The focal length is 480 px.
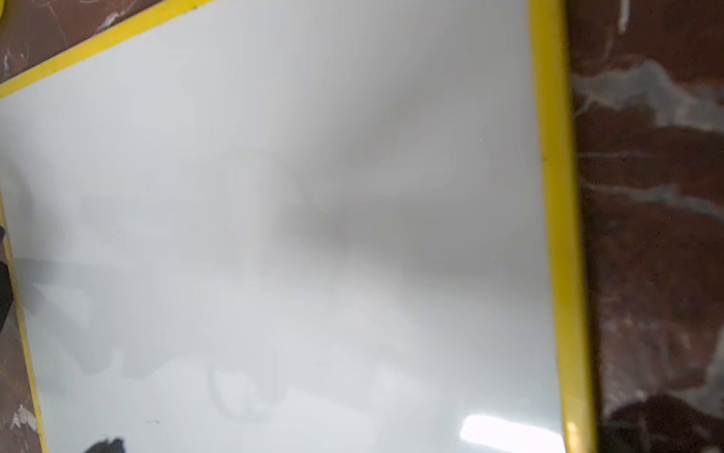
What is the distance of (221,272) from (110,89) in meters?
0.083

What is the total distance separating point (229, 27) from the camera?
138 mm

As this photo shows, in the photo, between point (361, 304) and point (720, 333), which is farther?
point (361, 304)

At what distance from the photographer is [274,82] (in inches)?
5.16

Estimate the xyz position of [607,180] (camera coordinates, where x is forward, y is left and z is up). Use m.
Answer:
(0.090, -0.046, 0.008)

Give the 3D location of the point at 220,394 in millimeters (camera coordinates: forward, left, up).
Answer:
(176, 50, -55)

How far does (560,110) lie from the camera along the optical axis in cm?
9.0

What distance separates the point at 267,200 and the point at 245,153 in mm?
15

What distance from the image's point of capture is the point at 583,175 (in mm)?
92

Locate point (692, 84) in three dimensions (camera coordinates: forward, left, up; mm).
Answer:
(79, -55, 22)

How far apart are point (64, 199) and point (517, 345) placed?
0.209 m

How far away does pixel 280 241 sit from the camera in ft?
0.465

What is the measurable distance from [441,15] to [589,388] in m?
0.077

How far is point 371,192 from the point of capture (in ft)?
0.391

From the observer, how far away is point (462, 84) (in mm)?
100

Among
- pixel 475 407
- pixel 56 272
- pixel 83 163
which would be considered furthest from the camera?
pixel 56 272

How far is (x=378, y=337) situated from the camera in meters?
0.127

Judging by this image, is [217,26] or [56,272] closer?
[217,26]

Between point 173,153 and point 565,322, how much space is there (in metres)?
0.132

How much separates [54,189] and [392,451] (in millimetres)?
193

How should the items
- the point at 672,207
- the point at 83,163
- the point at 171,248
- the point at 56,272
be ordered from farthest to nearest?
1. the point at 56,272
2. the point at 83,163
3. the point at 171,248
4. the point at 672,207

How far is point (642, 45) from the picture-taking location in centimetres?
8.2

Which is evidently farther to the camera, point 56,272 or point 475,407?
point 56,272
